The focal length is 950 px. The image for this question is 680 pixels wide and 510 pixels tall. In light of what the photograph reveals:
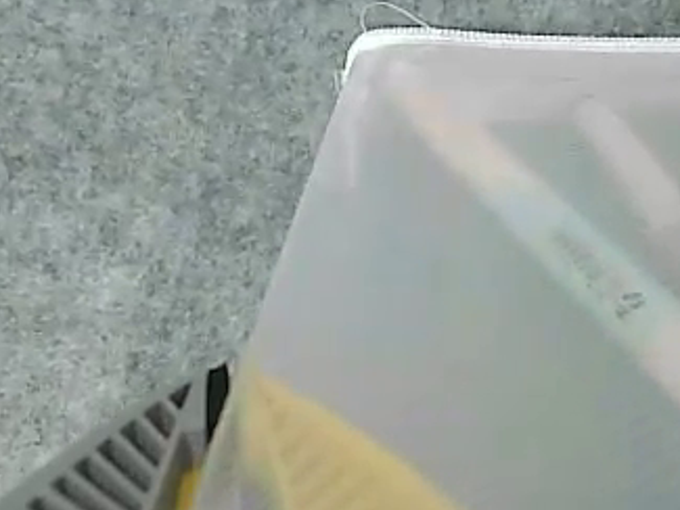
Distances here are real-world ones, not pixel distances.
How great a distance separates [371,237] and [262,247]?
65 millimetres

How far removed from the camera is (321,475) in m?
0.092

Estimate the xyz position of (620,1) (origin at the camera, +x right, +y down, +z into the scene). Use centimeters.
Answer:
(7.3, -6.6, 25.4)

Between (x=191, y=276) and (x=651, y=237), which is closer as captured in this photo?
(x=651, y=237)

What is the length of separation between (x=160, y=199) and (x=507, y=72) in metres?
0.099

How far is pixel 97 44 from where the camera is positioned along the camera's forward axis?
0.244 metres

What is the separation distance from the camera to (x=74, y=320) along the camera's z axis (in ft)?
0.837

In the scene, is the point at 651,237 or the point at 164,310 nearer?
the point at 651,237

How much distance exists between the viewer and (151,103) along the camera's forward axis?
24.8 centimetres

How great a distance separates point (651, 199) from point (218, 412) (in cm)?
12.3

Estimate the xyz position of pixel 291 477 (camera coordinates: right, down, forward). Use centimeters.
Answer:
(-0.5, 2.1, 9.1)

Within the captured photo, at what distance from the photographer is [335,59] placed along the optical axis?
0.821 ft

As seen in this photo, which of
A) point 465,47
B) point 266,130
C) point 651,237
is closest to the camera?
point 651,237

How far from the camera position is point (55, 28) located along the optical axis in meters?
0.242

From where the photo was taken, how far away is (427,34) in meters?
0.238

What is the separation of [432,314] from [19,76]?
0.128 metres

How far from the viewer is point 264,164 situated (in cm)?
25.3

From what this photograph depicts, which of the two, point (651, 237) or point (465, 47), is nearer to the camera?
point (651, 237)

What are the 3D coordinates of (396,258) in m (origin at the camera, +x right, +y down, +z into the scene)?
(0.011, 0.001, 0.195)

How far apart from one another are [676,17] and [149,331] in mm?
162

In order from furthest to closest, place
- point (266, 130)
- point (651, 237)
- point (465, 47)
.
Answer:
point (266, 130), point (465, 47), point (651, 237)

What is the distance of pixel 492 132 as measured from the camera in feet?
0.645
